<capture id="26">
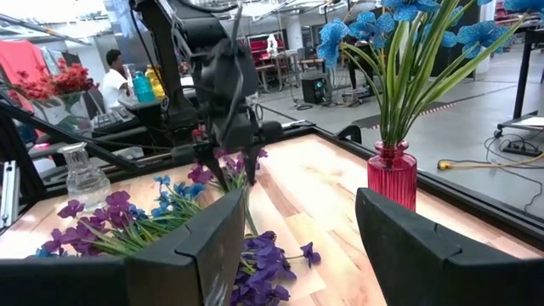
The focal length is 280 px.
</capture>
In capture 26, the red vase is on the right.
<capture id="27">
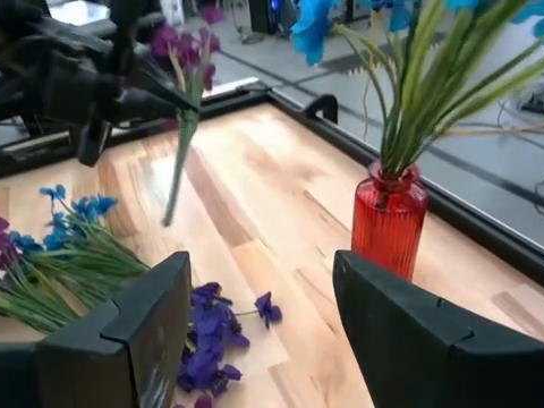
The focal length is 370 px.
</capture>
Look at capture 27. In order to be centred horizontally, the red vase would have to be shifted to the left.
